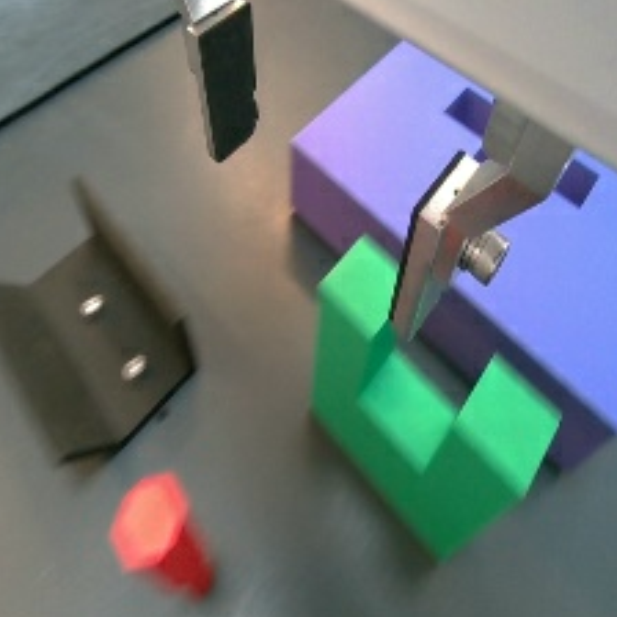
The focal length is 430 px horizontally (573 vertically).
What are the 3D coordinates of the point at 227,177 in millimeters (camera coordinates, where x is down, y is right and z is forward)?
(-82, -68, 354)

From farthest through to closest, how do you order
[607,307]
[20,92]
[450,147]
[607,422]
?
[20,92] > [450,147] > [607,307] > [607,422]

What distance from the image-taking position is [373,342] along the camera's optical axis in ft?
0.613

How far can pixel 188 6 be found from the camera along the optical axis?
0.139 metres

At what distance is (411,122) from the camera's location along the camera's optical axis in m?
0.311

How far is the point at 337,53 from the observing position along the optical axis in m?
0.433

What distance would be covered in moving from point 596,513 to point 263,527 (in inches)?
7.58

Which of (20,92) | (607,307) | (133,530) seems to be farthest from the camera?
(20,92)

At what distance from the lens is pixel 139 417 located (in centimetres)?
25.8

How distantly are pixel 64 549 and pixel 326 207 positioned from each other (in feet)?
0.739

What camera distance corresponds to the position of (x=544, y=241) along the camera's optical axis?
26.9cm

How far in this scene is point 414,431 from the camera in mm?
213

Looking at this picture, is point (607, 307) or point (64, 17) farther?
point (64, 17)

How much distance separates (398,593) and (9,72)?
0.439 meters

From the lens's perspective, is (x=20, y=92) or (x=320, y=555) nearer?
(x=320, y=555)

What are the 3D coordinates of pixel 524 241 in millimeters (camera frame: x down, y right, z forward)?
(-31, 133, 268)

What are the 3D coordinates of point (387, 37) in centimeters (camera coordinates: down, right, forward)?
(-21.3, 8.2, 44.9)

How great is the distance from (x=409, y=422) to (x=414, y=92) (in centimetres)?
20.2

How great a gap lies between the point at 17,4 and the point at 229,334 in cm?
31.2

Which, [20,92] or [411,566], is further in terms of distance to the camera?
[20,92]

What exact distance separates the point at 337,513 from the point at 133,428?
0.415ft

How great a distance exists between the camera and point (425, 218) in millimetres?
113

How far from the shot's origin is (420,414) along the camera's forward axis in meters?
0.217
